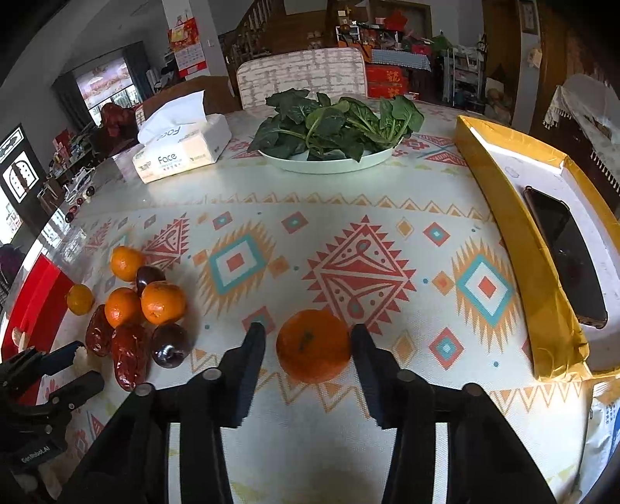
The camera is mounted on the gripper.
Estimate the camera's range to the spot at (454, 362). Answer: Its depth is about 0.107 metres.
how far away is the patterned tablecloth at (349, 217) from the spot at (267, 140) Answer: About 0.129 metres.
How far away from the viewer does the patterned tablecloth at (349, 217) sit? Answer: It's 0.183 metres away.
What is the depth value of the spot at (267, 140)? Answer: The depth is 0.226 metres.
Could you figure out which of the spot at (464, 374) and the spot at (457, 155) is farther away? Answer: The spot at (457, 155), it's more distant.
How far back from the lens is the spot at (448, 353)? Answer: 0.110 metres.
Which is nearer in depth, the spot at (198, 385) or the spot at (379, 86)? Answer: The spot at (198, 385) is closer to the camera.
